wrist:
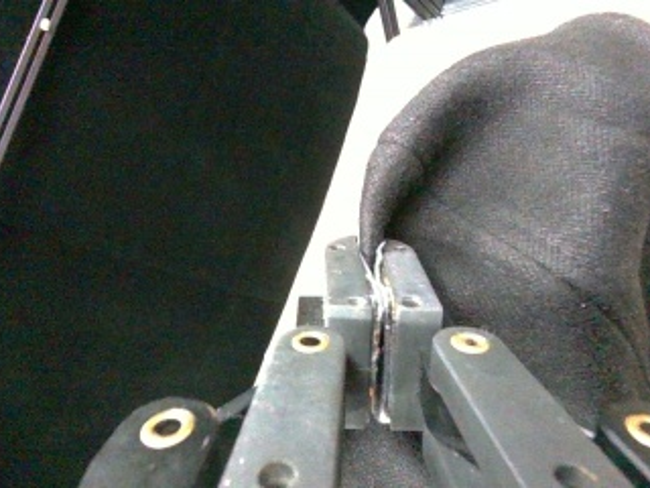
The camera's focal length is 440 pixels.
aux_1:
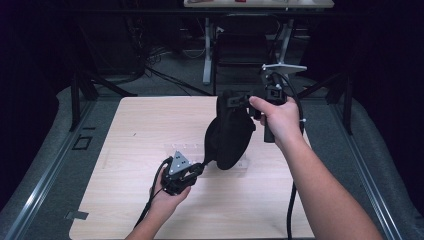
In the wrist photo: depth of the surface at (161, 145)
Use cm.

113.0

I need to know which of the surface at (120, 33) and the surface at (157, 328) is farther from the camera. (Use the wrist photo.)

surface at (157, 328)

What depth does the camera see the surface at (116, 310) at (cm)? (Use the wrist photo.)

116.4

